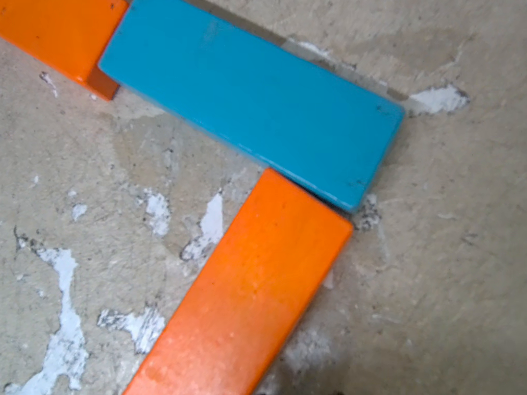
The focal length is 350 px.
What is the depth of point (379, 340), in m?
0.100
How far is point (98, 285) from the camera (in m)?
0.116
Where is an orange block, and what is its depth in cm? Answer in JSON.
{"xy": [46, 10], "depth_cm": 11.4}
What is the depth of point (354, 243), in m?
0.104
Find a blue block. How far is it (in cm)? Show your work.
Position in the image: (279, 107)
Edges: (225, 141), (273, 44)
Size in pixels = √((273 − 225)² + (141 − 44)²) = 108 px
Physical size ≈ 2.9 cm
Depth = focal length × physical size ÷ size in pixels = 350 × 2.9 ÷ 108 = 9.4 cm
